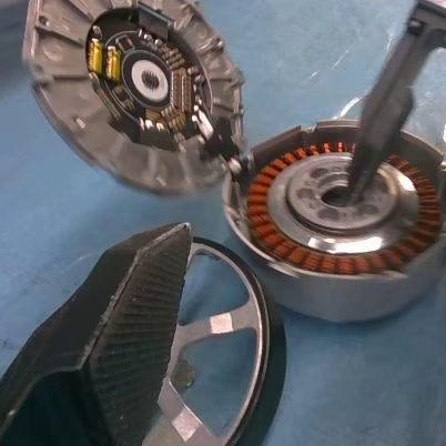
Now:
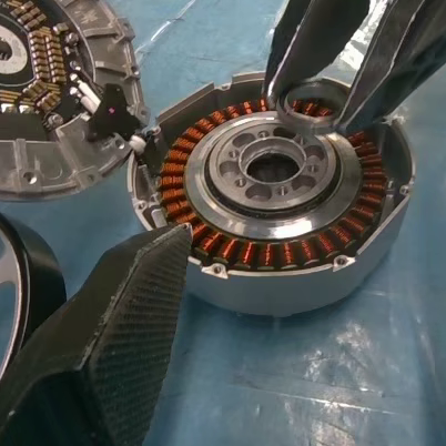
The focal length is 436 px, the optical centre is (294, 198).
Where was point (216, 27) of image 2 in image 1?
hidden
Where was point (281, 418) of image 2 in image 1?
out of view
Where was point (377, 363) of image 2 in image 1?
out of view
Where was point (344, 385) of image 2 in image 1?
out of view
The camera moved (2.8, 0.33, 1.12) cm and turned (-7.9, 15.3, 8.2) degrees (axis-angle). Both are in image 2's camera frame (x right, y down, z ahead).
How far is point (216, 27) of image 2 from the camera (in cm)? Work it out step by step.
In image 1: hidden, so can't triangulate
Depth ≈ 24.6 cm
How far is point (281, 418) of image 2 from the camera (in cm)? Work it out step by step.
In image 1: out of view, so can't triangulate
Depth ≈ 12.2 cm
